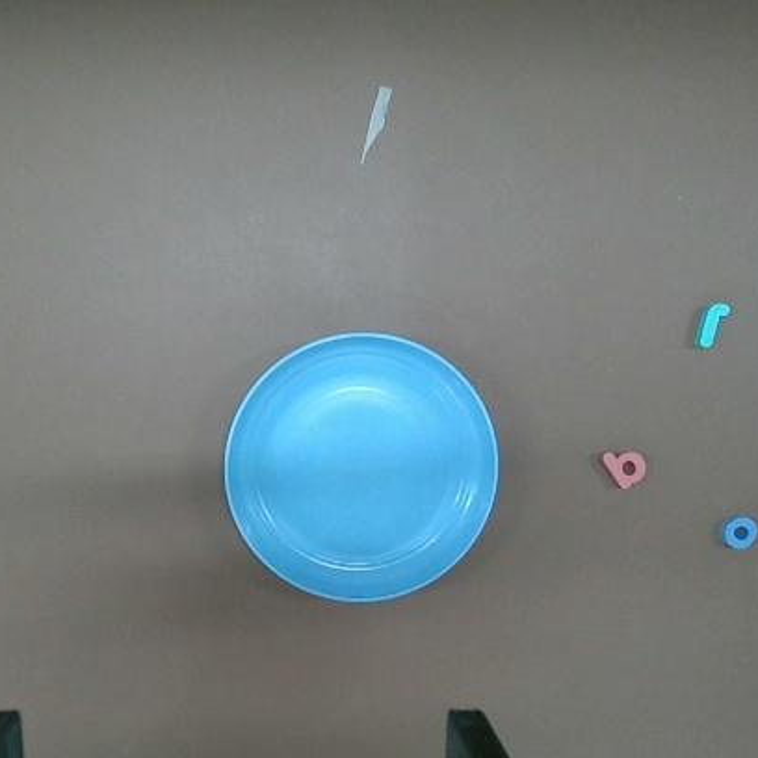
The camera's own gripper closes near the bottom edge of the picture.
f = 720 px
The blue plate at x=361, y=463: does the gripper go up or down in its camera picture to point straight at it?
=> up
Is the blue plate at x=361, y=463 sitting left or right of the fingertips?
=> right
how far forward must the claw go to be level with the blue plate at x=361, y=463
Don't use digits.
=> thirty-eight centimetres
